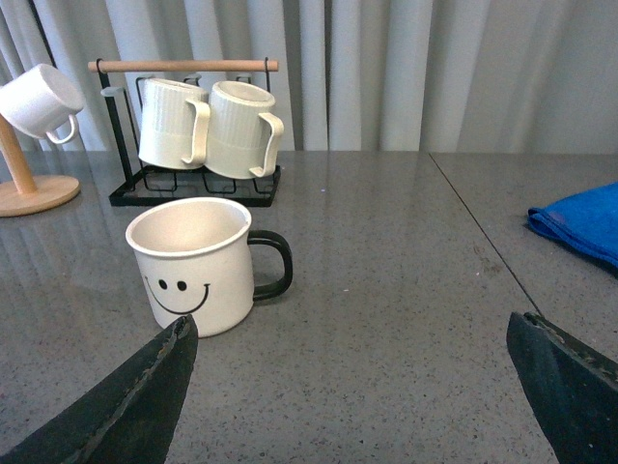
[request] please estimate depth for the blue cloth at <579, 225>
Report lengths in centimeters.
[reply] roughly 42 cm
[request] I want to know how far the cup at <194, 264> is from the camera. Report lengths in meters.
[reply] roughly 0.26 m
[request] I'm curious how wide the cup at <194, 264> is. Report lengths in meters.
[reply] roughly 0.11 m
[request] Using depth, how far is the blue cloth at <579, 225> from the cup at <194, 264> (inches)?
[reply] roughly 16 in
